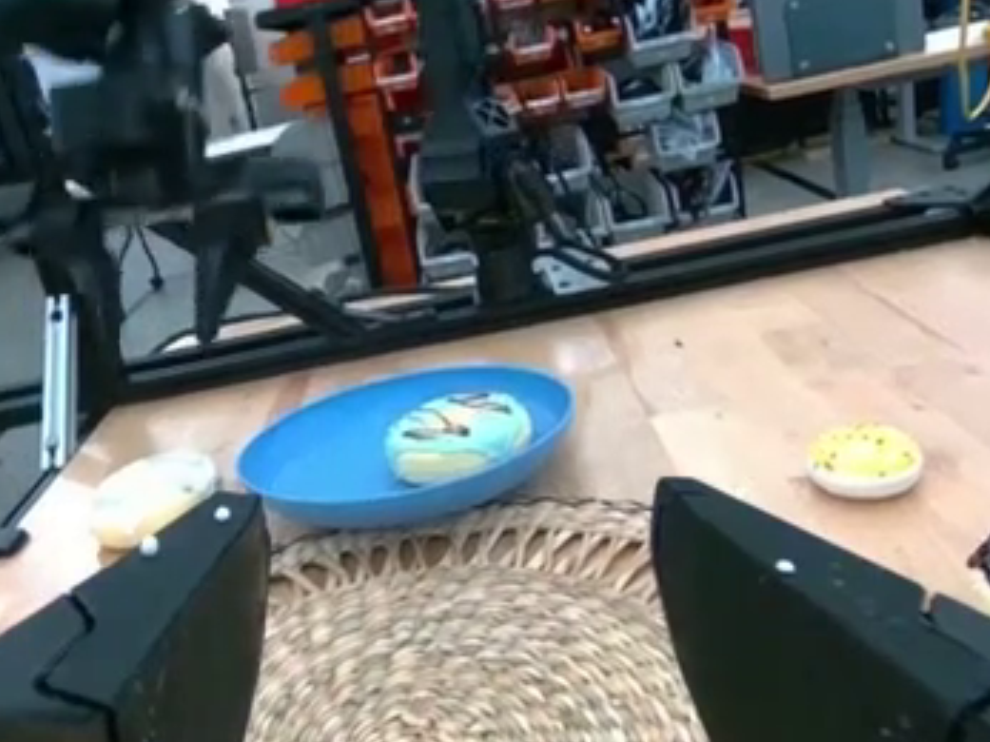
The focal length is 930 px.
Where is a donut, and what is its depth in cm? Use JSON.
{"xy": [457, 435], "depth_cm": 48.4}
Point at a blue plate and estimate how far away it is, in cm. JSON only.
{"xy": [318, 475], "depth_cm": 53.9}
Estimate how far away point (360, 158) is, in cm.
255.5
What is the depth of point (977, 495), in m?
0.396
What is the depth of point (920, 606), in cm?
7.2
